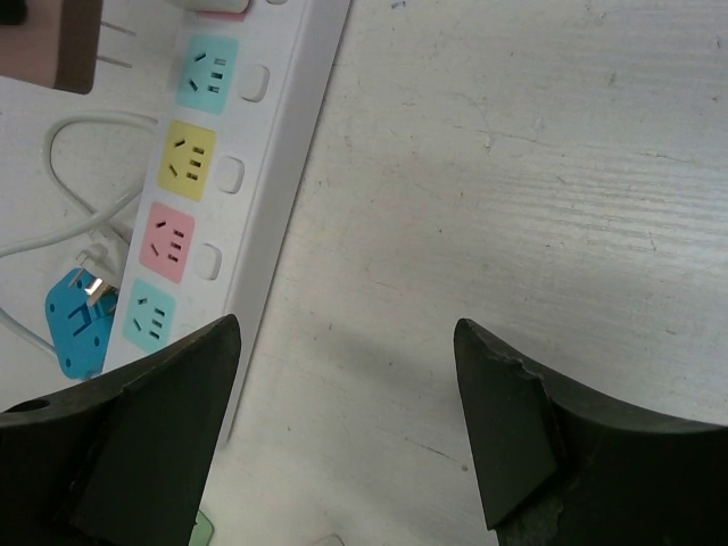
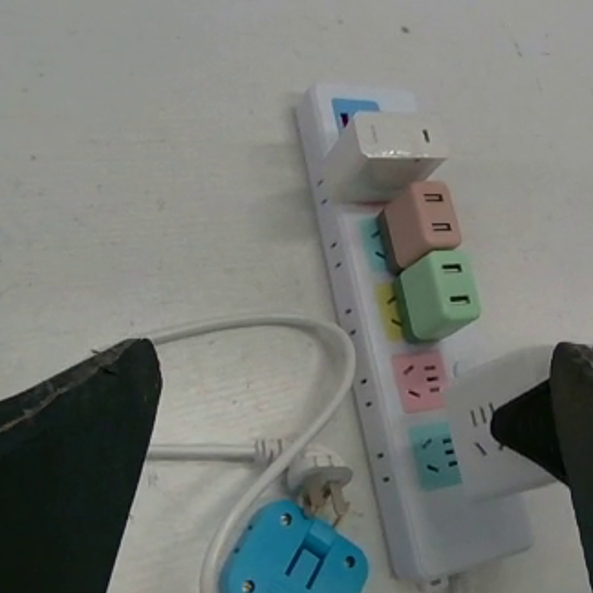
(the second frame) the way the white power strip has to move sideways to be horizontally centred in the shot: left.
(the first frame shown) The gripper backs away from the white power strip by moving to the right.
